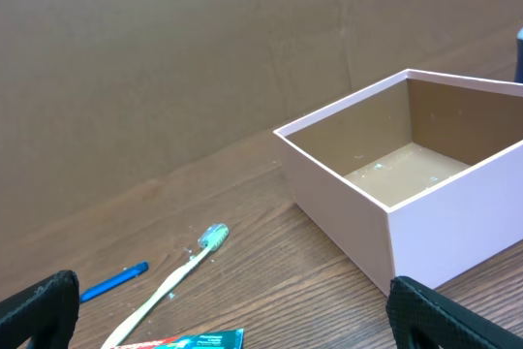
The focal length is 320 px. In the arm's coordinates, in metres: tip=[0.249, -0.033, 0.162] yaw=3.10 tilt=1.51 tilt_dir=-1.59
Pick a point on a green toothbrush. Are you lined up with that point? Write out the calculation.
Green toothbrush: at (212, 237)
Going straight down, the gripper lands: below the image
Error right in the image ≈ -0.087 m
Error up in the image ≈ 0.229 m
Image right, in the arm's axes = (cos(yaw), sin(yaw)) = (cos(3.10), sin(3.10)) = (-0.999, 0.042)
Image up, in the arm's axes = (-sin(yaw), cos(yaw)) = (-0.042, -0.999)
Move = error right * image right + error up * image up = -0.087 * (-0.999, 0.042) + 0.229 * (-0.042, -0.999) = (0.077, -0.232) m
New position = tip + move = (0.249, -0.033) + (0.077, -0.232) = (0.326, -0.265) m
Length of the move = sqrt(0.077^2 + (-0.232)^2) = 0.244 m
Lined up (within 0.02 m)? 0.244 >= 0.02, so no
